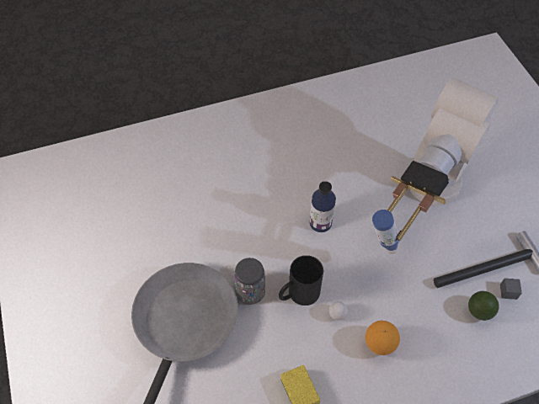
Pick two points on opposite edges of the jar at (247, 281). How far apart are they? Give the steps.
True size ≈ 6.5 cm
Opposite edges: (235, 281), (264, 281)
Size in pixels = 264 − 235 = 29 px
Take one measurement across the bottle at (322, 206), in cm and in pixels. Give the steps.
True size ≈ 5.4 cm
Opposite edges: (311, 205), (333, 207)
Size in pixels = √((333 − 311)² + (207 − 205)²) = 22 px
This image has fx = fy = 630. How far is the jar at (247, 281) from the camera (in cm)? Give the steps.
Distance = focal length × true size ÷ size in pixels = 630 × 6.5 ÷ 29 = 141.2 cm
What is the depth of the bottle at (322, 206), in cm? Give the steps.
Distance = focal length × true size ÷ size in pixels = 630 × 5.4 ÷ 22 = 154.6 cm
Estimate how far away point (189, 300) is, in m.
1.483
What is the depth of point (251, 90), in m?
2.676
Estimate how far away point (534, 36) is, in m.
2.856
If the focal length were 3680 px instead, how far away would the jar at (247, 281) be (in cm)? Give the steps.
Distance = focal length × true size ÷ size in pixels = 3680 × 6.5 ÷ 29 = 824.8 cm
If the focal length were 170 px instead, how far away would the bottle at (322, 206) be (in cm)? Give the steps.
Distance = focal length × true size ÷ size in pixels = 170 × 5.4 ÷ 22 = 41.7 cm
